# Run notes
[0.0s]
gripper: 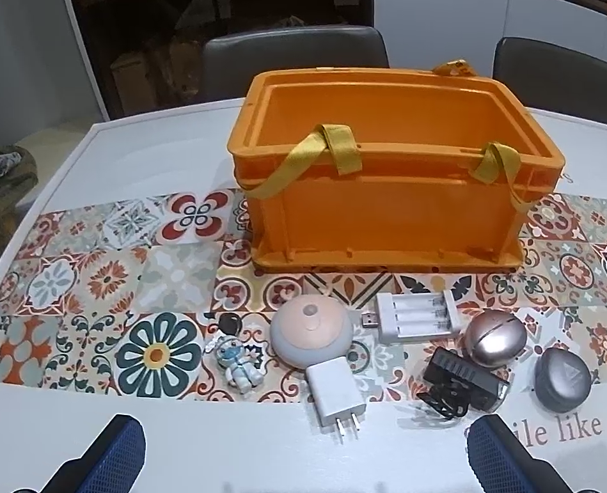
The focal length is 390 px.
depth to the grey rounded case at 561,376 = 10.8 in.
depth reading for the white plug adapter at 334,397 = 11.2 in.
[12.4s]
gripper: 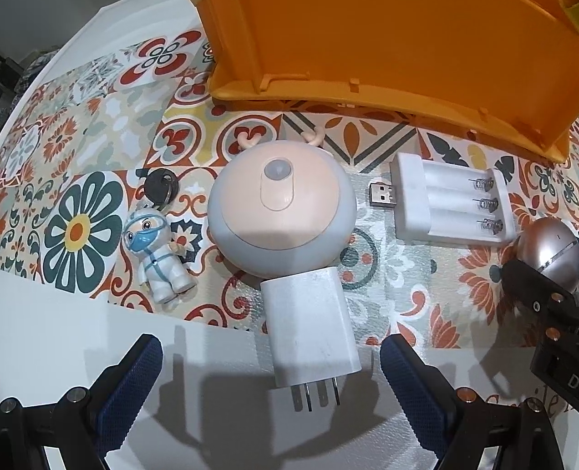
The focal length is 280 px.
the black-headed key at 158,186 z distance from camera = 6.1 in.
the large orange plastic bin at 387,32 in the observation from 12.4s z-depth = 4.5 in.
